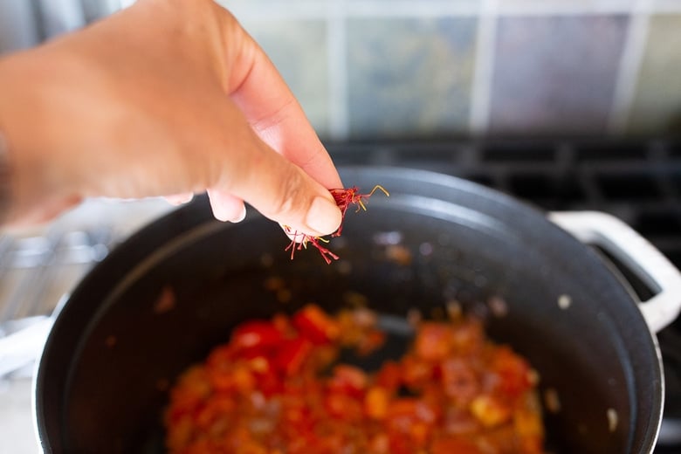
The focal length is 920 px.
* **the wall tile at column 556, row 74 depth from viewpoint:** 24.8in.
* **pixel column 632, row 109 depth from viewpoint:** 25.4in.
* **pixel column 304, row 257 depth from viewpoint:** 23.5in.
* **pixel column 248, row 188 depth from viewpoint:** 14.5in.
